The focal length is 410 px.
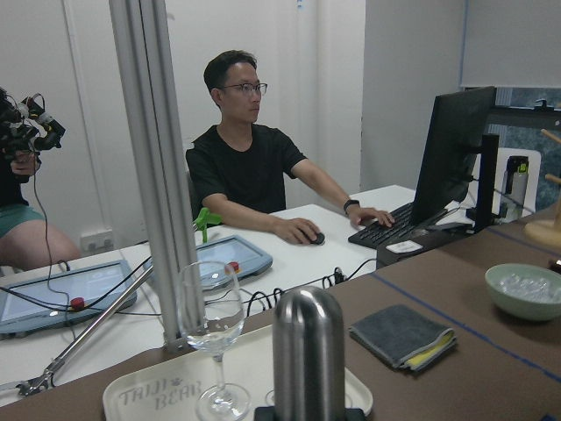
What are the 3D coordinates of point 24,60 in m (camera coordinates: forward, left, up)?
(2.052, 1.295, 0.769)

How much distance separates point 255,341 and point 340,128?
1.994 metres

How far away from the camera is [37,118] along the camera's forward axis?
105.2cm

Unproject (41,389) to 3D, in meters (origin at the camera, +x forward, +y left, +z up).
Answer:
(0.708, 0.418, -0.309)

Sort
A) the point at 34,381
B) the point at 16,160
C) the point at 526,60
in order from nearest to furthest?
the point at 34,381
the point at 16,160
the point at 526,60

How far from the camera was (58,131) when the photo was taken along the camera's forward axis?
1.087 meters

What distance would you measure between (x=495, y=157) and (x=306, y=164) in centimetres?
73.8

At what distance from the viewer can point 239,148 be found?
1597mm

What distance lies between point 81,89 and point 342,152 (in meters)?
1.511

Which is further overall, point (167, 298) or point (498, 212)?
point (498, 212)

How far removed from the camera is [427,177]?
3.166 ft

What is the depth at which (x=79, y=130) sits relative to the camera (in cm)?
225.1

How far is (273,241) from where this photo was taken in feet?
4.243

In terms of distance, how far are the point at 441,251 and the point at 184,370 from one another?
633mm

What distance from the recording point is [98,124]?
2.284 meters

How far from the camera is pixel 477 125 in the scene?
3.809 ft

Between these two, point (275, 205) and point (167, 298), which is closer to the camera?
point (167, 298)

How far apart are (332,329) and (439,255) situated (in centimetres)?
86.0

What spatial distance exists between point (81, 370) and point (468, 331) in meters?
0.693

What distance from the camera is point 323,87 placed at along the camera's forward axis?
2.486 metres

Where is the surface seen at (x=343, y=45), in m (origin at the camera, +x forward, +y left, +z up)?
(2.290, -0.349, 0.942)

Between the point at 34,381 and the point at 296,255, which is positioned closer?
the point at 34,381

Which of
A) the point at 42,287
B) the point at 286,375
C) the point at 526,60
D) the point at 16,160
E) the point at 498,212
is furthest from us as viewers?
the point at 526,60
